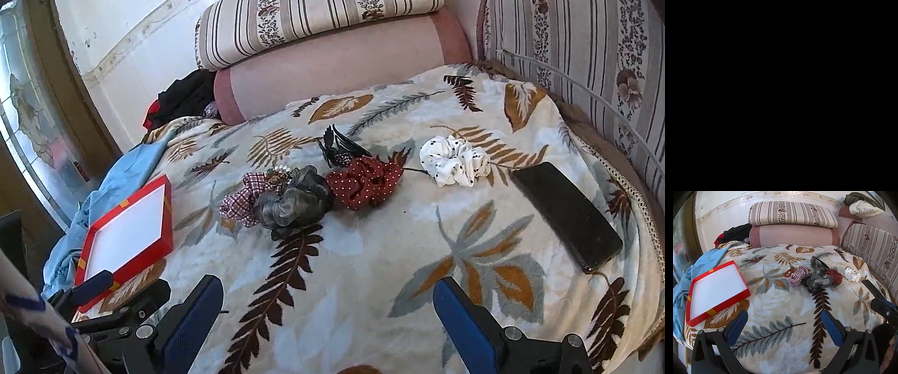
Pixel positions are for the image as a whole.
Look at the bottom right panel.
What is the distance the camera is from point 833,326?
72mm

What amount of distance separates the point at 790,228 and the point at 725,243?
58.8 cm

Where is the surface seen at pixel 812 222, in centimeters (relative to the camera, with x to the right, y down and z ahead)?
(21.2, -47.9, 51.3)

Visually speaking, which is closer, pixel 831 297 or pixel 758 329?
pixel 758 329

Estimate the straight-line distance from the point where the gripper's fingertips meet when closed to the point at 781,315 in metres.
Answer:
0.083

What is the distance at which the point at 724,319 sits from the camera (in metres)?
0.177

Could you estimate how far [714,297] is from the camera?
22.1 centimetres

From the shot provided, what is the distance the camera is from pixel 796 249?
1.704 ft

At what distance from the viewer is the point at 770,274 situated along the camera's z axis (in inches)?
13.02

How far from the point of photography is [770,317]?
0.198m

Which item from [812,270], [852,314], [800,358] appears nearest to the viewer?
[800,358]

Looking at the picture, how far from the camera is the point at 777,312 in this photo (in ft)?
0.684

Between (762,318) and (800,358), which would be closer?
(800,358)

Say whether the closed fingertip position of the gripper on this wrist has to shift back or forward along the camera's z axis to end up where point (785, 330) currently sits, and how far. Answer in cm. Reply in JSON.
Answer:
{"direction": "forward", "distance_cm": 4.4}

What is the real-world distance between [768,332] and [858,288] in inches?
14.54

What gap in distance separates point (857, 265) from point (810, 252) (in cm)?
33.4

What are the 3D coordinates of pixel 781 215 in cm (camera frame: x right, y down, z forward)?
(-2.8, -51.7, 48.4)

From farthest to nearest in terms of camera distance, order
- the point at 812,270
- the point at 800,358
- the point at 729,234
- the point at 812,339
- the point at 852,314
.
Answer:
the point at 729,234
the point at 812,270
the point at 852,314
the point at 812,339
the point at 800,358

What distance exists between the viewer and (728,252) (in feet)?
1.713

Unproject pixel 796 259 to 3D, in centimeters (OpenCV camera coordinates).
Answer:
(5.7, -12.5, 40.9)

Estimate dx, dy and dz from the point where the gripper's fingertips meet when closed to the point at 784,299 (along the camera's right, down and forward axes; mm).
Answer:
(0, 6, 112)

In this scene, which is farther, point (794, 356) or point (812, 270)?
point (812, 270)

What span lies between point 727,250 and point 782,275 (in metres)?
0.541

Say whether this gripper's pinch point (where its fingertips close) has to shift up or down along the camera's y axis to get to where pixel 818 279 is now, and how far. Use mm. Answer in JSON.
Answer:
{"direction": "up", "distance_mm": 49}

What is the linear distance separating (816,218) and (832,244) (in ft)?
0.920

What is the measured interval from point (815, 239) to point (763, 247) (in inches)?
17.42

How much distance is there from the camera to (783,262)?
40.1 cm
